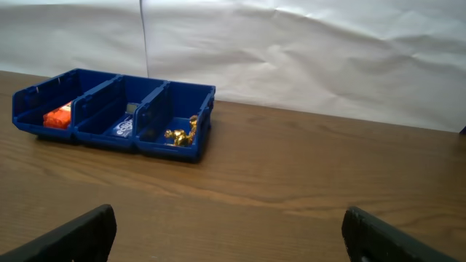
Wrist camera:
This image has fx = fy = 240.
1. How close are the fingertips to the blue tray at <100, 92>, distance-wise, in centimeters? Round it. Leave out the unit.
40
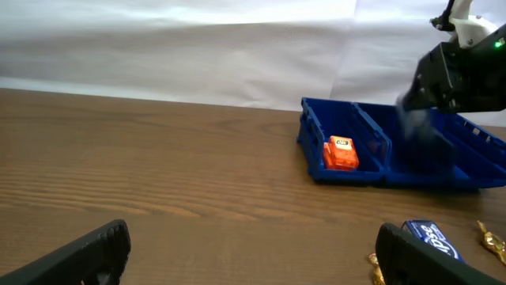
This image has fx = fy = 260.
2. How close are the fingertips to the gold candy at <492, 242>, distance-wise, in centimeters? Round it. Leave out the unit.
38
